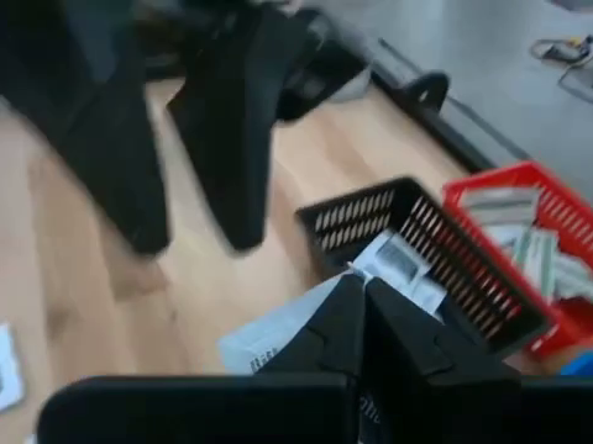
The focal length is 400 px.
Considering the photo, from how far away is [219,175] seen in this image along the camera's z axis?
0.121m

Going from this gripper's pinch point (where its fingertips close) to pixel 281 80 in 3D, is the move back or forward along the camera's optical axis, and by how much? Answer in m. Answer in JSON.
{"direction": "forward", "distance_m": 0.022}

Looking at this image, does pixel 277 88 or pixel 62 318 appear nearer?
pixel 277 88

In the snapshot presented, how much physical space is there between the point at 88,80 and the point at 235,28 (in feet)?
0.186

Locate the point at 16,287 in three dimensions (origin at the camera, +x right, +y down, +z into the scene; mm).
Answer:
(-198, 47, 297)

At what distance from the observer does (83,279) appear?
0.305m

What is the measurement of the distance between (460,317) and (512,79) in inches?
102.91

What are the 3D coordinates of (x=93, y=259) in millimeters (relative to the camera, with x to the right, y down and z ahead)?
(-155, 29, 318)

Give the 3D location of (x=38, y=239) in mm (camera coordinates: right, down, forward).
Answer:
(-200, 14, 326)

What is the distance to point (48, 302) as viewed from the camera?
0.291m

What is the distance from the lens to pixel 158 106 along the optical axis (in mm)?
457

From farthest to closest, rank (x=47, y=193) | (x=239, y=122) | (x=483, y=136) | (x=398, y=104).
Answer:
(x=483, y=136) → (x=398, y=104) → (x=47, y=193) → (x=239, y=122)

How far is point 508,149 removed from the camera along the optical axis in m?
1.913

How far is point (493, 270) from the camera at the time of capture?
272 mm

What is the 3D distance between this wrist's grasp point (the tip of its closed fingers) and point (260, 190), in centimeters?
4.0

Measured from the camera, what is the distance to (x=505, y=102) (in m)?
2.214

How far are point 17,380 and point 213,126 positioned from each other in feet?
0.748

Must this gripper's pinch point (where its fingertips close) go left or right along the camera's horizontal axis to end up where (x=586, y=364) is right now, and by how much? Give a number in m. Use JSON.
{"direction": "right", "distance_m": 0.152}

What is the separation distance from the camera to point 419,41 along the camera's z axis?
2.655 metres

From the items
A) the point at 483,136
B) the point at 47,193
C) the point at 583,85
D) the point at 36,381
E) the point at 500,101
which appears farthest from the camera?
the point at 583,85

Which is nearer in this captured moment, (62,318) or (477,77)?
(62,318)

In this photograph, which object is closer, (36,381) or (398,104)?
(36,381)

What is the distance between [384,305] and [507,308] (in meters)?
0.227

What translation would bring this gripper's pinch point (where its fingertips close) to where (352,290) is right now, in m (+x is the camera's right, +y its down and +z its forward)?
(-0.005, -0.003, -0.014)

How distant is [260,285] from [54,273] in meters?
0.150

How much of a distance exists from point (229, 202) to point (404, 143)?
37.3 centimetres

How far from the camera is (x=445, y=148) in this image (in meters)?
0.442
